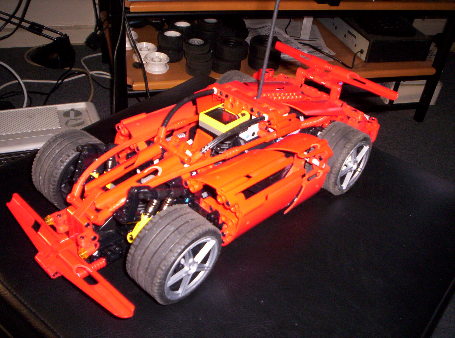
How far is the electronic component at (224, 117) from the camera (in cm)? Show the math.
Endpoints: (203, 128), (245, 110)
True span ≈ 4.2 cm
Span in the image = √((245 - 203)² + (128 - 110)²) = 46 px
Focal length ≈ 480 px
Depth = focal length × true span / span in the image = 480 × 4.2 / 46 = 43.8 cm
